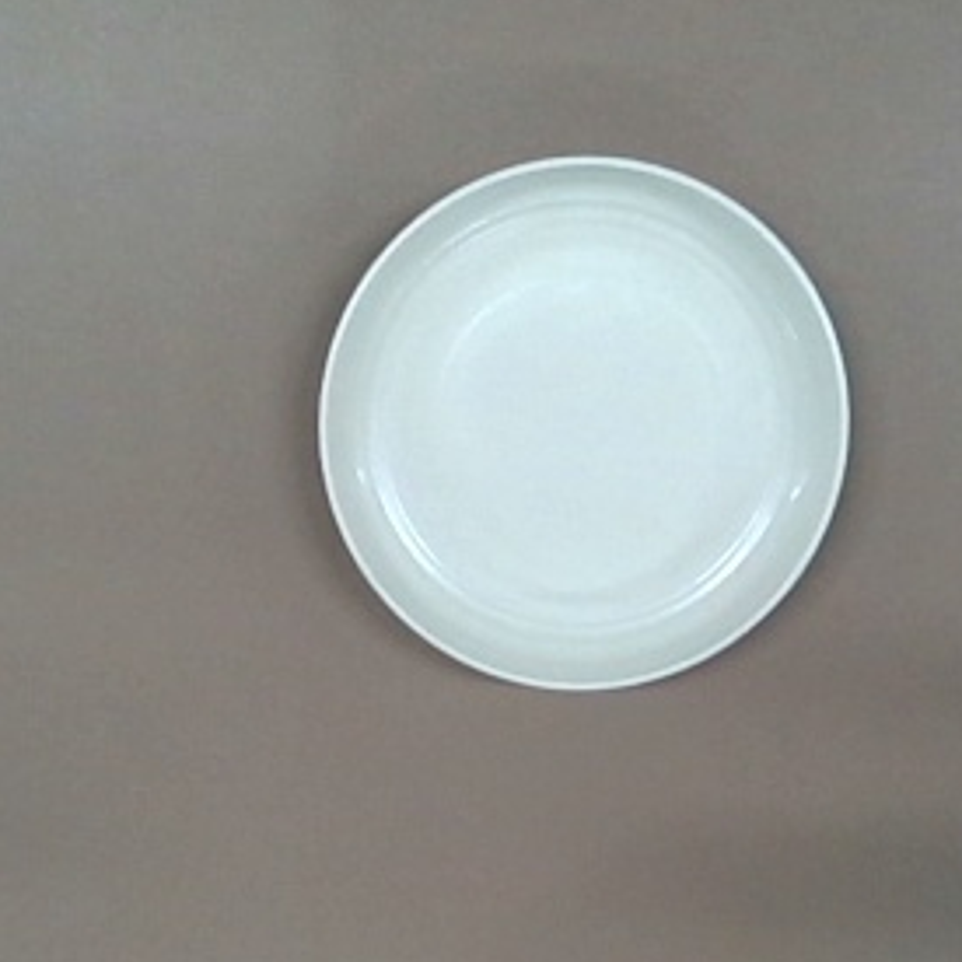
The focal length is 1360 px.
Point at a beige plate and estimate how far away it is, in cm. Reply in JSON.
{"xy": [589, 421], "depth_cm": 52.6}
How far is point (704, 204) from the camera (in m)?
0.489
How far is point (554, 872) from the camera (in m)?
0.578
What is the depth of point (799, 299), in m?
0.495
